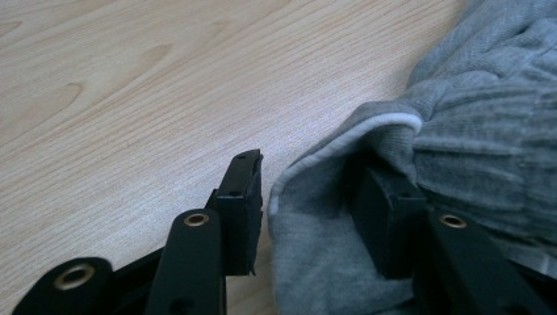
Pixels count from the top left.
1. Looking at this photo, is the spot at pixel (164, 183) farther from the camera than the spot at pixel (264, 71)?
no
2. Looking at this photo, is the spot at pixel (297, 113) farther from the camera than the spot at pixel (444, 24)?
no
3. Looking at this photo, is the spot at pixel (178, 150) farther from the camera than the spot at pixel (67, 53)?
no
4. How far away from the viewer does the spot at pixel (74, 205) sit?
126 mm
5. I want to know how far the spot at pixel (67, 53) is from the spot at pixel (264, 71).
112 mm
6. What is the distance between the spot at pixel (178, 150) and the spot at pixel (164, 183), measured point to point?
17 mm
